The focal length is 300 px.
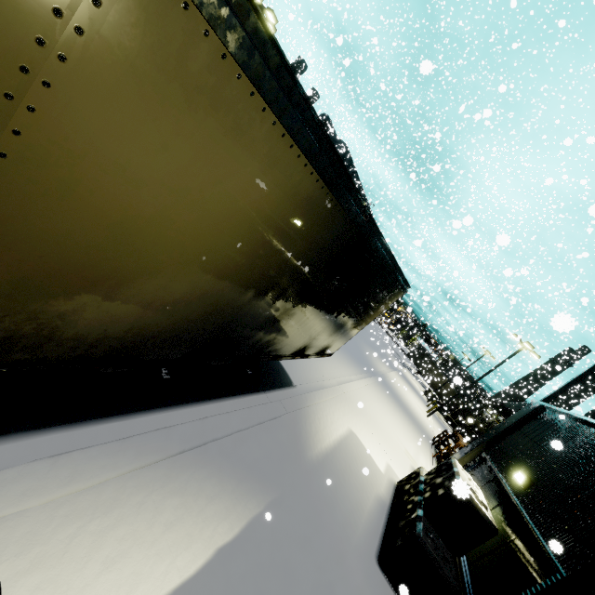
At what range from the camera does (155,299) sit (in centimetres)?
248

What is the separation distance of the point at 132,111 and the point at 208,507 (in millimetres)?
3987

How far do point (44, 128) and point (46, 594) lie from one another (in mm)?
2998

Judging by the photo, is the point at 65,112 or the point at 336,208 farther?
the point at 336,208

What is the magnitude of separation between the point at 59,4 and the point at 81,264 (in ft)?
4.13

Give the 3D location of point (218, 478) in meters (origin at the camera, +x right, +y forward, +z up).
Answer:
(-1.05, 3.92, -2.38)

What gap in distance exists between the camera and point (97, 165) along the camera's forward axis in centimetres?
149

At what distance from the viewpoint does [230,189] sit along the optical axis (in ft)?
6.76

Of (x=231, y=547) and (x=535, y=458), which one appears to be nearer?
(x=231, y=547)

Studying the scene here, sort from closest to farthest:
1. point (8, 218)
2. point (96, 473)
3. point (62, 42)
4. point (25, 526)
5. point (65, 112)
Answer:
point (62, 42) → point (65, 112) → point (8, 218) → point (25, 526) → point (96, 473)

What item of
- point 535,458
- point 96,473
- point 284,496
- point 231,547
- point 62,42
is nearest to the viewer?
point 62,42

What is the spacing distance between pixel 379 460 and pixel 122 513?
821 cm

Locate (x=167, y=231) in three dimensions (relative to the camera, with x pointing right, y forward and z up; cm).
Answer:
(-88, 203, 45)

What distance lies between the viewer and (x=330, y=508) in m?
5.44

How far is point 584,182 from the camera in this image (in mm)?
6922

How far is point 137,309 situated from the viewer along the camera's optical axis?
244cm

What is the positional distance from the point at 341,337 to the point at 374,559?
14.0 ft

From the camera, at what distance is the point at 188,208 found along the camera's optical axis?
1987 millimetres

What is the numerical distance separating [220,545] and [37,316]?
310 cm

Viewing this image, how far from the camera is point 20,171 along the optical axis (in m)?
1.33

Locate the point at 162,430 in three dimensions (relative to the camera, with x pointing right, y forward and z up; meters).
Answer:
(-1.69, 3.71, -1.66)

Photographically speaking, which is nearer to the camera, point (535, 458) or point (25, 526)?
point (25, 526)

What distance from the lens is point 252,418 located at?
5395 millimetres
